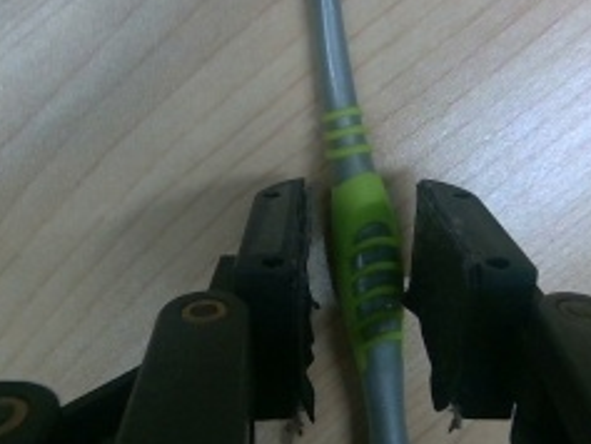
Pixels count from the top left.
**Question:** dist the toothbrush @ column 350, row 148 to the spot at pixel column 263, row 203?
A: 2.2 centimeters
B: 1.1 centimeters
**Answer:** A

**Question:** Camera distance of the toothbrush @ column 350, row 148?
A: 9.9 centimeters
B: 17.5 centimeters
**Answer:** A

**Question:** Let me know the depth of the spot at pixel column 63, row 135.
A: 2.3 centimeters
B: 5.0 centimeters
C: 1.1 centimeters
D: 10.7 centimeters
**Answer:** D

